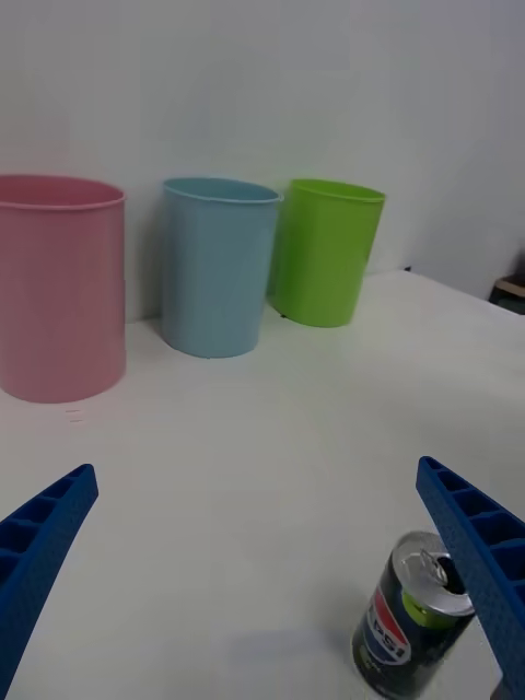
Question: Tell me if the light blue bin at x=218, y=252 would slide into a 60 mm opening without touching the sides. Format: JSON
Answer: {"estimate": false}

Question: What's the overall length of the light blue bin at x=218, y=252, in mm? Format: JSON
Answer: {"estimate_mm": 265}

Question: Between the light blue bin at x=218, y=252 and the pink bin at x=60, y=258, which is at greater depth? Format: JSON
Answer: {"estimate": "light blue bin"}

